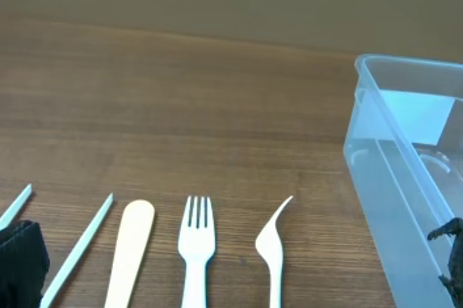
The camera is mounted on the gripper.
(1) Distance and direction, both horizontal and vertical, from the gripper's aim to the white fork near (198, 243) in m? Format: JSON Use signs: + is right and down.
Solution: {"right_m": -0.036, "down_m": 0.156}
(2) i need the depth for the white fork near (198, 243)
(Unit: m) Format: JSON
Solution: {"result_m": 0.301}
